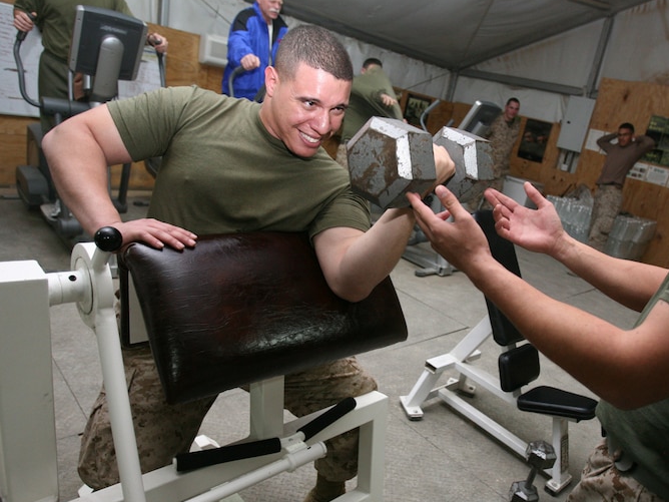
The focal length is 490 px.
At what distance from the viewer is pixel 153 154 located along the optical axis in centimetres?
146

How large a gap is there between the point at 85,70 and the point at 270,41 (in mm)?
1322

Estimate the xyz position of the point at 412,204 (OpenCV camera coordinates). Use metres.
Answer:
(0.16, -0.09, 0.96)

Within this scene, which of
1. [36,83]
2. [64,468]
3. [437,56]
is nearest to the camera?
[64,468]

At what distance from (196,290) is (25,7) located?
379 centimetres

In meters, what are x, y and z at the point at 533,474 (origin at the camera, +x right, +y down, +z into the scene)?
(0.78, 0.88, 1.77)

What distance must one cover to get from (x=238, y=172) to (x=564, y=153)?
22.1 ft

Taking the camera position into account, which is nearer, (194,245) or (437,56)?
(194,245)

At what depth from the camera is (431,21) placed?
6174mm

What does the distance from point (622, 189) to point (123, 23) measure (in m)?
5.55

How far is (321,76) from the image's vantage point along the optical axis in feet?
4.51

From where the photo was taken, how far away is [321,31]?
4.69 ft

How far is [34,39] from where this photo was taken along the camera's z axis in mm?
4466

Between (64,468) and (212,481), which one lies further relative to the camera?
(64,468)

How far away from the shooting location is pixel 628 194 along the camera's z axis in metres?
6.01

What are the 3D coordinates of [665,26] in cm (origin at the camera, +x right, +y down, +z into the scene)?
(410, -278, 568)

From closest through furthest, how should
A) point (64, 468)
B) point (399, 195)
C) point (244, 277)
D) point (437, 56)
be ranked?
point (399, 195), point (244, 277), point (64, 468), point (437, 56)

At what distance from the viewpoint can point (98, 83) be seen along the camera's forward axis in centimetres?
321

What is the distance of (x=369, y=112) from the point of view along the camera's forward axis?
4.01 m

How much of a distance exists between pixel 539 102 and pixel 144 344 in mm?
7403

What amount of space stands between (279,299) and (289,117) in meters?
0.53

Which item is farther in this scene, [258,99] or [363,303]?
[258,99]

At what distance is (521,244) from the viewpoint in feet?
3.72
